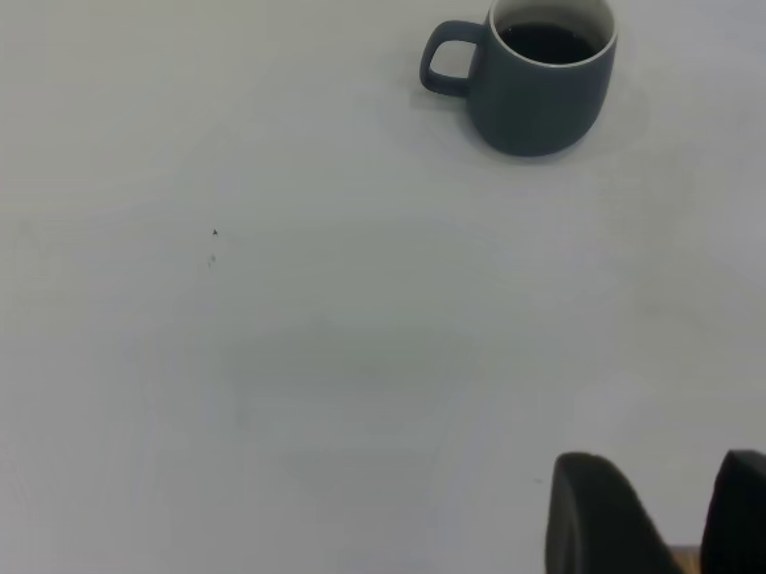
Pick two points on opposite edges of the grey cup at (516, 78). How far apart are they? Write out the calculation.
Physical span ≈ 13.5 cm
Edge pixels: (420, 78), (610, 78)
Span in pixels = 610 − 420 = 190 px
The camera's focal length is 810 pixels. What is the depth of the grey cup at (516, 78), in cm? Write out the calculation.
Depth = focal length × physical span ÷ span in pixels = 810 × 13.5 ÷ 190 = 57.6 cm
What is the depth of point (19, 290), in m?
0.539
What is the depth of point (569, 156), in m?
0.577
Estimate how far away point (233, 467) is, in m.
0.481
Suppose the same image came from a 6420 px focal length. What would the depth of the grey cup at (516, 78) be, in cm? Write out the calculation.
Depth = focal length × physical span ÷ span in pixels = 6420 × 13.5 ÷ 190 = 456.2 cm
